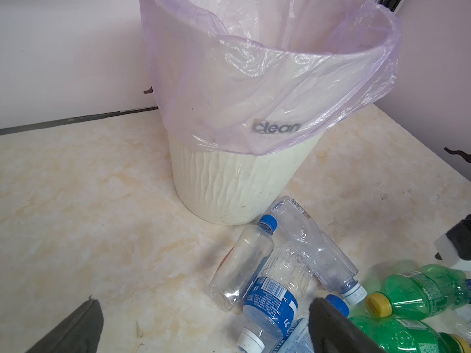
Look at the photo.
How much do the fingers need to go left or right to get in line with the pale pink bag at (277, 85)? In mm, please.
61 mm right
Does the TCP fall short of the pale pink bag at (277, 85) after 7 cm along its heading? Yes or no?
Yes
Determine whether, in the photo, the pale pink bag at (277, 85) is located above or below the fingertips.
Above
